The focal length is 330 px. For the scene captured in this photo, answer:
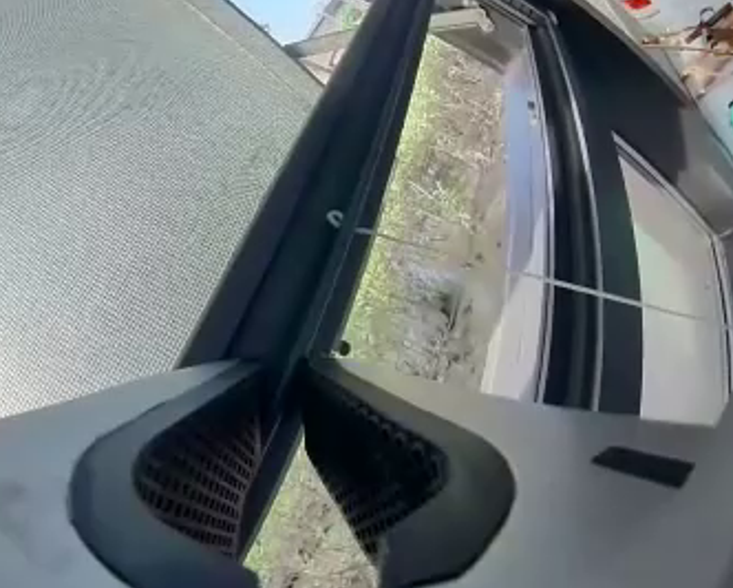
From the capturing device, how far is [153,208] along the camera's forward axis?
0.345m

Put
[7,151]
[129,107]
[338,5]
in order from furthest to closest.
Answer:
[338,5] → [129,107] → [7,151]

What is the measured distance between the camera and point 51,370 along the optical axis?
0.883ft

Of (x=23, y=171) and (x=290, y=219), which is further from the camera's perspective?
(x=23, y=171)

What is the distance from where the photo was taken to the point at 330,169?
0.130 meters

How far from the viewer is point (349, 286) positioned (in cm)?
12.8

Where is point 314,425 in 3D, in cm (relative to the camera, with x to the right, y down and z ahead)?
(-1.6, 4.4, 11.3)

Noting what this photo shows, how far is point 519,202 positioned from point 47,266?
505 millimetres

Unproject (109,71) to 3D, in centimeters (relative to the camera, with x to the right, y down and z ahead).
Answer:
(-32.8, -27.6, 28.1)

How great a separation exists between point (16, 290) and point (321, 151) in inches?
14.43

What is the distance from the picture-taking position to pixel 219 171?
1.342ft

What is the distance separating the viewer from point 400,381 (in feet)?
0.320

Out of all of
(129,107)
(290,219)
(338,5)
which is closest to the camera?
(290,219)

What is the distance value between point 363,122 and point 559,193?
176mm

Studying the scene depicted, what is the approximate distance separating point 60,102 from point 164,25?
0.696 ft

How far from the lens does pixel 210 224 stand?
403 millimetres

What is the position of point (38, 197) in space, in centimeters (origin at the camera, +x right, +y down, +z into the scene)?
(-35.5, -8.3, 24.4)

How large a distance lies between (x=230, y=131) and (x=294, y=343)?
42.7 centimetres

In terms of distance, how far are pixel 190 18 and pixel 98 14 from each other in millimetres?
152

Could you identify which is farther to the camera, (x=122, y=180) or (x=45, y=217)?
(x=122, y=180)

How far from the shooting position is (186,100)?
36.6 centimetres

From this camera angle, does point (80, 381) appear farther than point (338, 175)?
Yes

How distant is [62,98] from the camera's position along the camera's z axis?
0.245m
